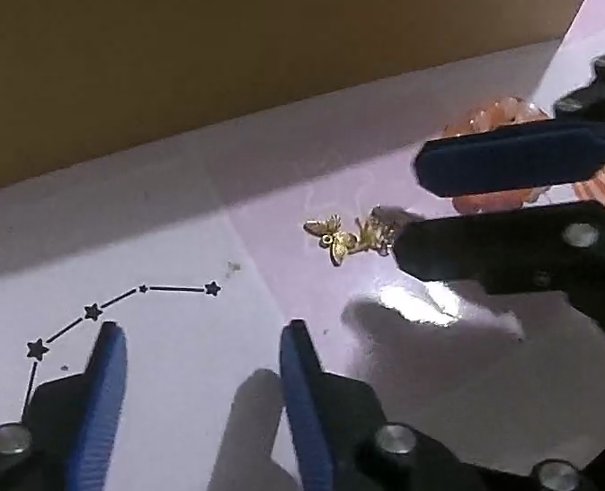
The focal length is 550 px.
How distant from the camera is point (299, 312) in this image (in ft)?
0.484

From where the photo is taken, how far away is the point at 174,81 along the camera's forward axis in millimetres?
148

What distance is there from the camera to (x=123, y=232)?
0.150 meters

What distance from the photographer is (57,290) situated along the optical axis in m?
0.137

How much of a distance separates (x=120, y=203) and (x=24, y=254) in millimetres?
32

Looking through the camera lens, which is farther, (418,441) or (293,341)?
(293,341)

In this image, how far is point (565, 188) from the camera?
0.625ft

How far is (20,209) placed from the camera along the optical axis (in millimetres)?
146

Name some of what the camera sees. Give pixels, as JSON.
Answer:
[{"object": "bracelet", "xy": [488, 117]}]

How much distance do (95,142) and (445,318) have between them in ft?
0.375

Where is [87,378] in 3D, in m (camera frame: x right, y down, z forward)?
(-0.040, 0.026, 0.097)

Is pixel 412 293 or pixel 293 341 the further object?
pixel 412 293

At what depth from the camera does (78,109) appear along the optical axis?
13.8 centimetres

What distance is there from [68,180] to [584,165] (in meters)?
0.146

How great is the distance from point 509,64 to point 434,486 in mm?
202

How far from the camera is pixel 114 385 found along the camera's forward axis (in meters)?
0.107

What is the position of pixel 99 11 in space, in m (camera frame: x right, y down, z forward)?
(-0.046, -0.055, 0.115)

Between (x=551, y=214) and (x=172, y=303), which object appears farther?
(x=172, y=303)
